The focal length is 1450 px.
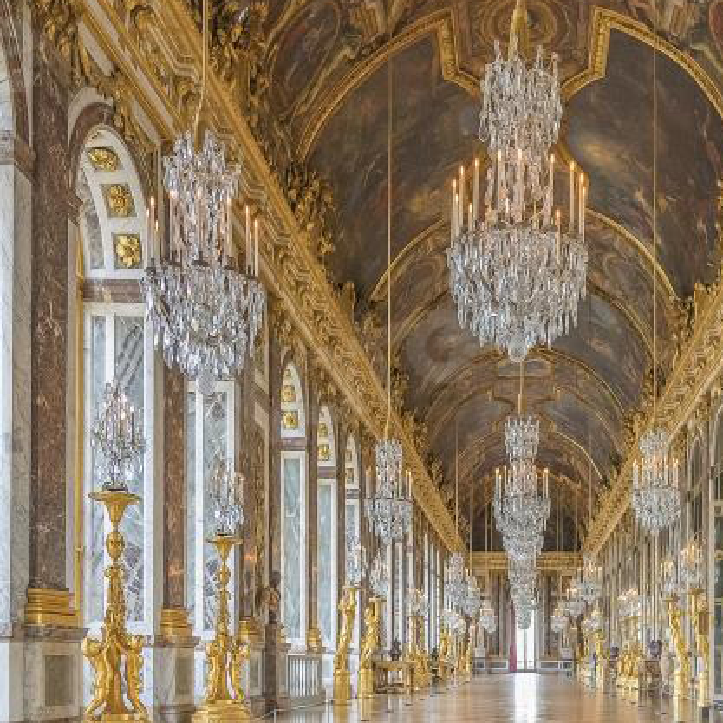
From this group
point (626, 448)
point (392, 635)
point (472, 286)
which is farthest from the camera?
point (626, 448)

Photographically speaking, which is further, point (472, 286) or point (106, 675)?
point (106, 675)

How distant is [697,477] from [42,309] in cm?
2135

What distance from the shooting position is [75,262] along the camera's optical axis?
13.2 metres

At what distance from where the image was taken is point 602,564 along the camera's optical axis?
5730cm

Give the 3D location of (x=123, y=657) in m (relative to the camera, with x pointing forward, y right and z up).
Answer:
(12.13, -1.92, -2.42)

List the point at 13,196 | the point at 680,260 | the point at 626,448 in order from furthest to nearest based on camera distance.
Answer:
the point at 626,448 > the point at 680,260 > the point at 13,196

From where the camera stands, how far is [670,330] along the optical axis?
33346 mm

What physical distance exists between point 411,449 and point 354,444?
9.31m

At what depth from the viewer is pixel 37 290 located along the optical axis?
11.6m

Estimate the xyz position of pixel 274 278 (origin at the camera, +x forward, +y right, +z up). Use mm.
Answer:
(21612, -1254, 1230)

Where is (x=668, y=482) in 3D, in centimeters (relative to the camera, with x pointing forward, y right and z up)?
(2068, 444, -176)

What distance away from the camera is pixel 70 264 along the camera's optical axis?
1255cm

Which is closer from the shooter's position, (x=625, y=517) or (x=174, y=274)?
(x=174, y=274)

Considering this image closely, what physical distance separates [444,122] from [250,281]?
1668 centimetres

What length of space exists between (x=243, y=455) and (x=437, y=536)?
3445cm

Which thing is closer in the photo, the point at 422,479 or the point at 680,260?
the point at 680,260

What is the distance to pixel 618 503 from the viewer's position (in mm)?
48340

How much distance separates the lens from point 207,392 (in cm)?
1198

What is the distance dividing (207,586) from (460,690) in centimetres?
1885

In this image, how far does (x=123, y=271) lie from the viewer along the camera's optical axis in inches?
594

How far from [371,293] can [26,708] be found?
20391mm

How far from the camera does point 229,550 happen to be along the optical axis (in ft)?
52.0
